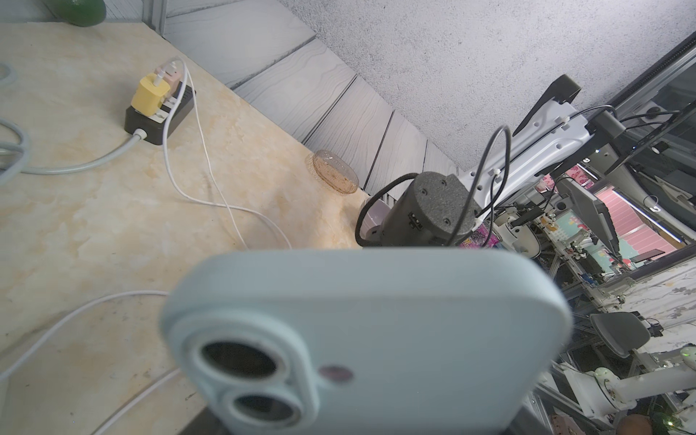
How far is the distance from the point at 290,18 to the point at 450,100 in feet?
1.50

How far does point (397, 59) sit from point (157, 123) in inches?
21.86

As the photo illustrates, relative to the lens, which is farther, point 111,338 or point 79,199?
point 79,199

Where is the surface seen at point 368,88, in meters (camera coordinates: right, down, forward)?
(0.037, -0.359, 0.668)

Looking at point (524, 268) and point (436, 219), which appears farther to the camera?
point (436, 219)

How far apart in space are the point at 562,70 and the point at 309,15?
25.70 inches

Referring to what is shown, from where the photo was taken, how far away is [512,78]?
0.65m

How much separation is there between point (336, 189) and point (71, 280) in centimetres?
47.1

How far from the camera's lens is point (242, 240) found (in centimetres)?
37.6

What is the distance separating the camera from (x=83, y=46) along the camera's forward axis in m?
0.40

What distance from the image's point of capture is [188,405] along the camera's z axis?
0.24 metres

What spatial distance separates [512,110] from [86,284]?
0.93 m

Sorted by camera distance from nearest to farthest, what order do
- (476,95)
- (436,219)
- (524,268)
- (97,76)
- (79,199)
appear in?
(524,268) < (436,219) < (79,199) < (97,76) < (476,95)

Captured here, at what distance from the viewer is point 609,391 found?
72.0 centimetres

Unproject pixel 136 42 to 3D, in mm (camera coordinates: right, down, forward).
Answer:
(-431, -342, 480)

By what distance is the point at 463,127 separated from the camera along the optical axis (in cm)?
74.3

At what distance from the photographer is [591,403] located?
2.315 feet

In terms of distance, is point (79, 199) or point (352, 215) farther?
point (352, 215)

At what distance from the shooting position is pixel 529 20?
1.845ft

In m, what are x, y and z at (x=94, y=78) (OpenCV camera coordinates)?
(-0.405, -0.218, 0.378)

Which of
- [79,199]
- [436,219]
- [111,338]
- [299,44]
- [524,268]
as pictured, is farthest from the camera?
[299,44]

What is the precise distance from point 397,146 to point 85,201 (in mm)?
704

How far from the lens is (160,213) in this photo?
1.065 ft
